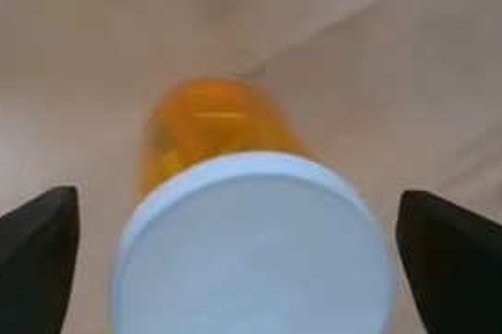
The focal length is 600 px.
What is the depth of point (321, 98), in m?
0.154
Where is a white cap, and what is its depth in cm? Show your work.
Pixel: (248, 274)
Opposite edges: (112, 283), (391, 283)
Size in pixels = 391 − 112 = 279 px
Physical size ≈ 4.3 cm
Depth = focal length × physical size ÷ size in pixels = 600 × 4.3 ÷ 279 = 9.2 cm
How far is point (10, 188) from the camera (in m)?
0.155
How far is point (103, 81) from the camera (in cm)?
14.8
